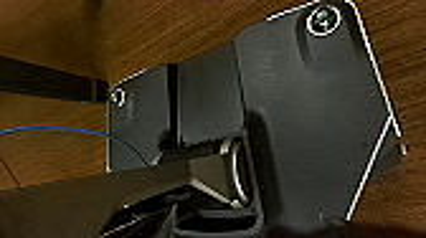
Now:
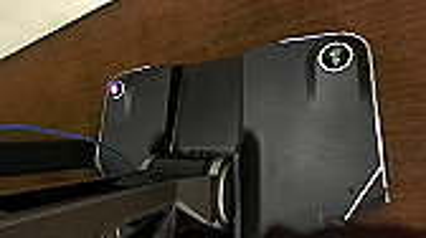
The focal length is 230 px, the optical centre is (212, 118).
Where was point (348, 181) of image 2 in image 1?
[360, 136]
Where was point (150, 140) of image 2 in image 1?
[158, 138]
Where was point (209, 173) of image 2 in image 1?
[220, 152]
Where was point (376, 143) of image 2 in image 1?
[381, 92]
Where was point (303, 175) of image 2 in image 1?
[313, 141]
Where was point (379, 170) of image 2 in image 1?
[389, 120]
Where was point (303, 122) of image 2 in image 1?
[303, 90]
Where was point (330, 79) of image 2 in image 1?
[323, 43]
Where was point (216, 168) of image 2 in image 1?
[226, 146]
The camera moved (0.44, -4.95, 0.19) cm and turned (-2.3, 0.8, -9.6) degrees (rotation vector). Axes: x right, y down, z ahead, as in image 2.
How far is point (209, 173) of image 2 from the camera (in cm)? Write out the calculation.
In image 1: (220, 152)
Lens distortion: small
Corrected for the turn = (220, 152) rotated by (2.3, -0.8, 9.6) degrees = (212, 143)
Disparity in y = 143 - 173 = -30 px
Pixels from centre = 143 - 118 = 25 px
Depth = (focal length * move down - pixels from centre * move ahead) / disparity = (230 * (-4.95) - 25 * 0.19) / (-30) = (-1138.5 - 4.75) / (-30) = -1143.25 / (-30) = 38.1 cm
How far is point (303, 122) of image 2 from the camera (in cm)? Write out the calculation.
In image 1: (303, 90)
Lens distortion: small
Corrected for the turn = (303, 90) rotated by (2.3, -0.8, 9.6) degrees = (304, 96)
Disparity in y = 96 - 122 = -26 px
Pixels from centre = 96 - 118 = -22 px
Depth = (focal length * move down - pixels from centre * move ahead) / disparity = (230 * (-4.95) - (-22) * 0.19) / (-26) = (-1138.5 - (-4.18)) / (-26) = -1134.32 / (-26) = 43.6 cm
